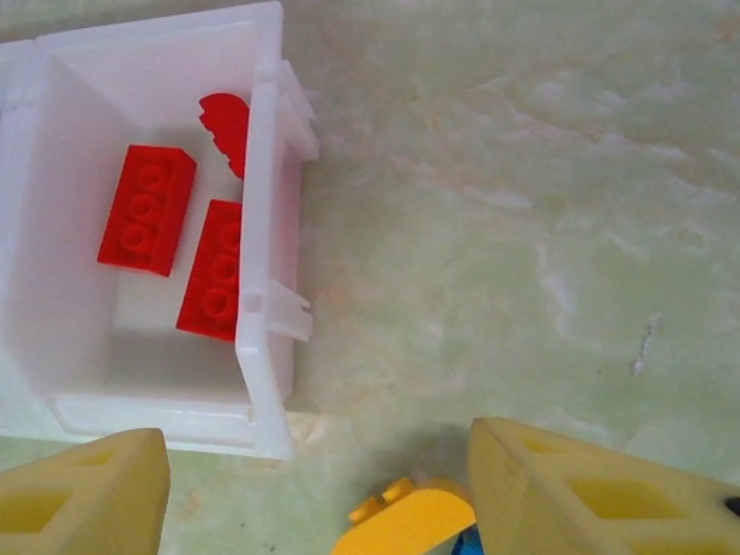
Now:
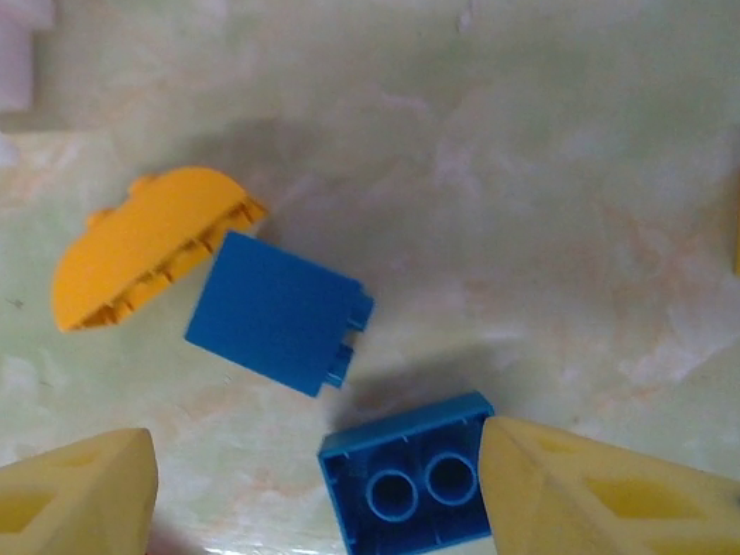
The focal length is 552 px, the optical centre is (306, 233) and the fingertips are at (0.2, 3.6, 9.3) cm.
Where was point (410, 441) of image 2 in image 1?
out of view
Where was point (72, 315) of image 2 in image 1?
out of view
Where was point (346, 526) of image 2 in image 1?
out of view
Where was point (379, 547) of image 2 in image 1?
out of view
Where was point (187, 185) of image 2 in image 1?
[433, 506]
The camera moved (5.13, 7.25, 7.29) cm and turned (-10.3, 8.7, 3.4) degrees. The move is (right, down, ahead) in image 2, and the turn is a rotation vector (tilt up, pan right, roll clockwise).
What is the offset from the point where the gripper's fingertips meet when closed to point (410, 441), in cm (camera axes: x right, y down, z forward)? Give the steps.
Same point in image 1: out of view, so can't triangulate
Depth ≈ 14.9 cm
Right of the camera = (x − centre x) × depth / focal length = (410 − 306) × 14.9 / 552 = 2.8 cm
Down from the camera = (y − centre y) × depth / focal length = (441 − 233) × 14.9 / 552 = 5.6 cm
From the fingertips = (right, down, depth) − fingertips = (2.8, 5.6, 14.9) − (0.2, 3.6, 9.3) = (2.6, 2.0, 5.6) cm
Is that point where the fingertips would close? no
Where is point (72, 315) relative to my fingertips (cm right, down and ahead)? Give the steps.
Same point in image 1: out of view, so can't triangulate
Depth ≈ 15.0 cm
Right of the camera = (x − centre x) × depth / focal length = (72 − 306) × 15.0 / 552 = -6.4 cm
Down from the camera = (y − centre y) × depth / focal length = (315 − 233) × 15.0 / 552 = 2.2 cm
From the fingertips = (right, down, depth) − fingertips = (-6.4, 2.2, 15.0) − (0.2, 3.6, 9.3) = (-6.6, -1.4, 5.7) cm
Is that point where the fingertips would close? no
